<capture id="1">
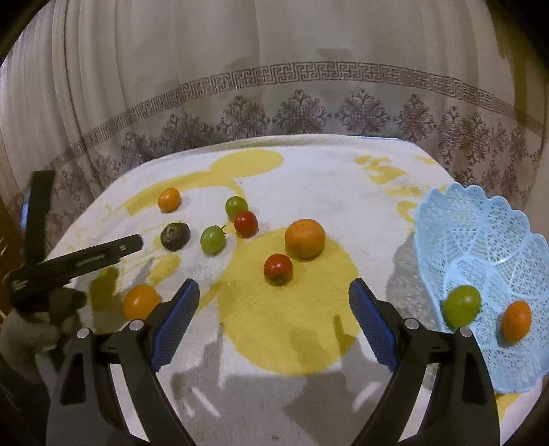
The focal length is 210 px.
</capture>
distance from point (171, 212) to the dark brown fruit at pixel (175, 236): 9 centimeters
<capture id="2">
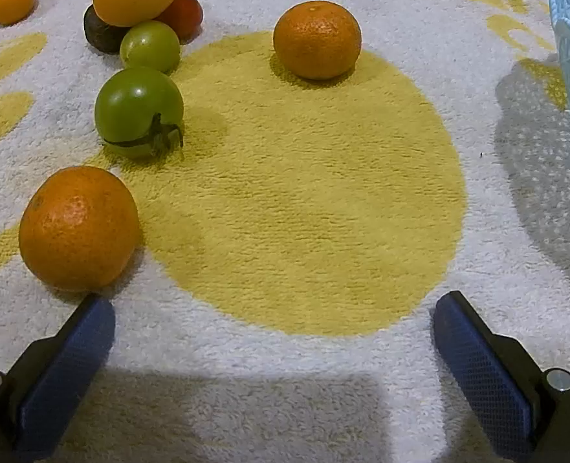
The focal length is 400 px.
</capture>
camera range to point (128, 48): 16 centimeters
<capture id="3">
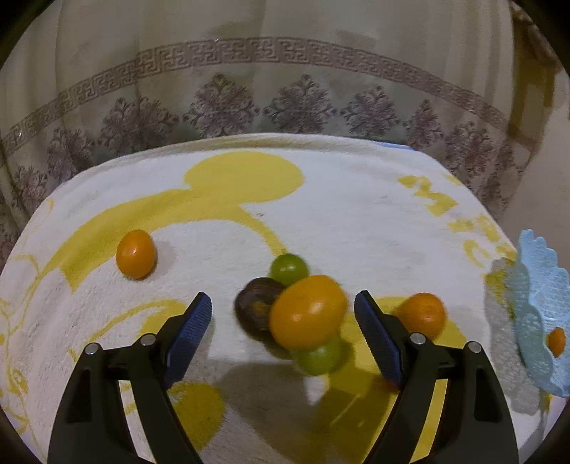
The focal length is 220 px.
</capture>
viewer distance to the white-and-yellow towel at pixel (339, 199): 24 centimeters
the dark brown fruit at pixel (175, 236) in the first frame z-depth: 24 centimeters
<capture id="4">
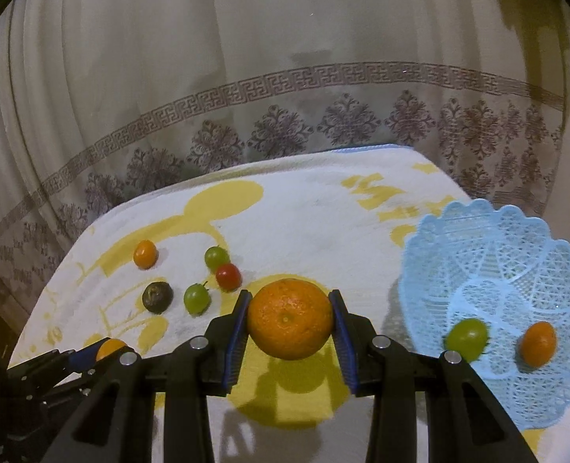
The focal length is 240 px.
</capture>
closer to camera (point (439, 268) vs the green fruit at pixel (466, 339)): the green fruit at pixel (466, 339)
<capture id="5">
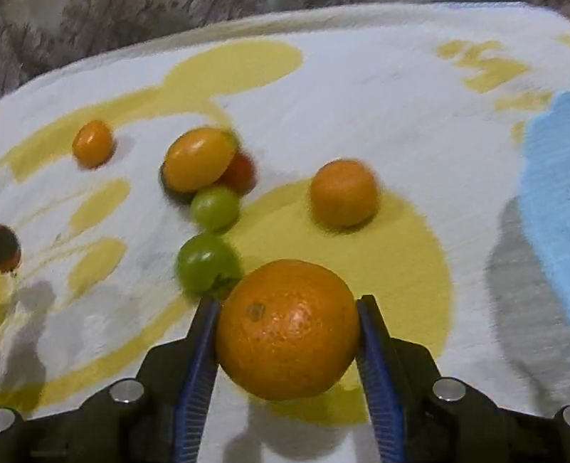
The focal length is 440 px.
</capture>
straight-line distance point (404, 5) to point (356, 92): 16 centimeters
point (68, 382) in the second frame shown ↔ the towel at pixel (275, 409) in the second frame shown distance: 5 centimeters
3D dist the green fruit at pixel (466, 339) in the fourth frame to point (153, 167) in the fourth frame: 66 centimeters
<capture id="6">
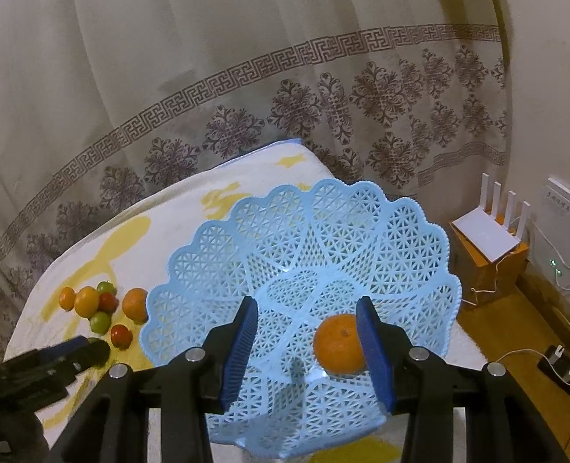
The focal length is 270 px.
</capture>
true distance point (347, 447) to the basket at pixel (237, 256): 18 centimeters
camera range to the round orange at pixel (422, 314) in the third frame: 12 centimeters
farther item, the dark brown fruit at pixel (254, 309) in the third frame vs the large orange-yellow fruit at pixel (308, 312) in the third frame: the dark brown fruit
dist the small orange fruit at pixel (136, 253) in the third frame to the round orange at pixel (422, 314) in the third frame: 21 centimeters
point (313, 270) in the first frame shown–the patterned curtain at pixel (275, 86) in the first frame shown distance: 44 centimeters
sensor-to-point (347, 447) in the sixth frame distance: 11 centimeters
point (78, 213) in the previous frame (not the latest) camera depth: 31 centimeters
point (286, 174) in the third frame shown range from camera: 27 centimeters
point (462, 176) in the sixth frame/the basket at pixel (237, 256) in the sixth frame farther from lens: point (462, 176) in the sixth frame
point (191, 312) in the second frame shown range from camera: 12 centimeters
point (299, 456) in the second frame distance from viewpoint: 9 centimeters
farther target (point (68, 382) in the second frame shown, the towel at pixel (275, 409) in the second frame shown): the towel at pixel (275, 409) in the second frame shown
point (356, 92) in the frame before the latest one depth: 34 centimeters
